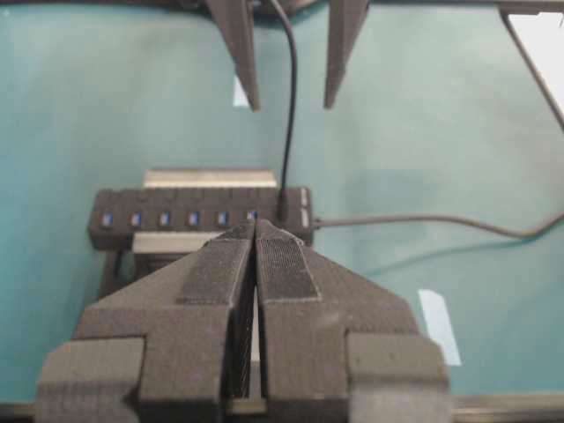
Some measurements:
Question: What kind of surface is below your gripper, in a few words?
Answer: A flat teal surface

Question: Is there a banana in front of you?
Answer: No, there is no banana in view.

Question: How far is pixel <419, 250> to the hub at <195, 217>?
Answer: My estimate is 181 mm.

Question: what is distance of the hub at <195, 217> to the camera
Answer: 410 mm or so.

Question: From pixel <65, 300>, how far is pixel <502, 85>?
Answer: 484 mm

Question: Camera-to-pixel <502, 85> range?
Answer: Its depth is about 599 mm.

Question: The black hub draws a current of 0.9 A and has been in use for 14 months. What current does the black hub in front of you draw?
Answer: The black hub draws 0.9 A.

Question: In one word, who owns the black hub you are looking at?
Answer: Unknown

